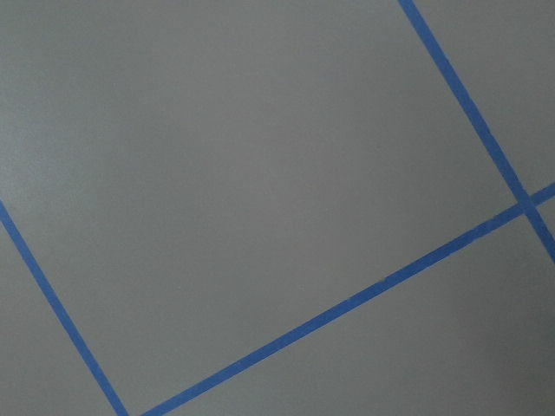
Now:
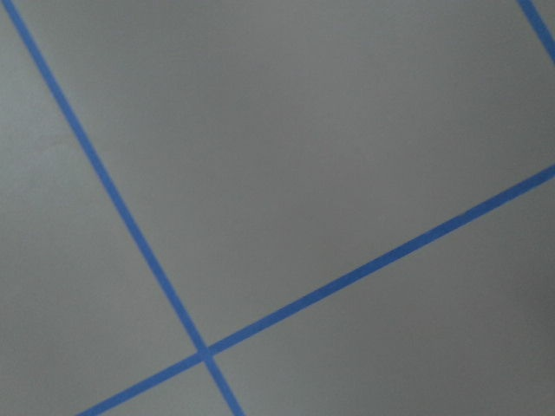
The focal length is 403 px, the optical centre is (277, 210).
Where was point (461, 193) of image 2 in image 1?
[381, 259]
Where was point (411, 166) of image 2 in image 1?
[330, 232]
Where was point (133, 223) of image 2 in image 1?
[53, 294]
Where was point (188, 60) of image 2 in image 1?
[102, 127]
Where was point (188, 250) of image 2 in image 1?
[110, 321]
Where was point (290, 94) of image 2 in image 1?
[205, 160]
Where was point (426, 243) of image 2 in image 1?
[348, 309]
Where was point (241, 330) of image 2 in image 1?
[167, 400]
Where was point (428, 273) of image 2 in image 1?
[351, 340]
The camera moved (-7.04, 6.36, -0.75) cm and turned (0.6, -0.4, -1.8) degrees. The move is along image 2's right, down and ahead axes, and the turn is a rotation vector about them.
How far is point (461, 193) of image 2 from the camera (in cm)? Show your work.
In image 1: (381, 259)
Lens distortion: small
With the camera's turn undone = (381, 259) rotated by (-0.6, 0.4, 1.8) degrees = (382, 267)
Disparity in x = 382 - 461 = -79 px
Pixels from centre = 382 - 277 = 105 px
Depth = (focal length * move right - pixels from centre * move ahead) / disparity = (403 * (-7.04) - 105 * (-0.75)) / (-79) = (-2837.12 - (-78.75)) / (-79) = -2758.37 / (-79) = 34.9 cm
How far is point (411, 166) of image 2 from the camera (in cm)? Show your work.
In image 1: (330, 232)
Lens distortion: small
With the camera's turn undone = (330, 232) rotated by (-0.6, 0.4, 1.8) degrees = (332, 238)
Disparity in x = 332 - 411 = -79 px
Pixels from centre = 332 - 277 = 55 px
Depth = (focal length * move right - pixels from centre * move ahead) / disparity = (403 * (-7.04) - 55 * (-0.75)) / (-79) = (-2837.12 - (-41.25)) / (-79) = -2795.87 / (-79) = 35.4 cm
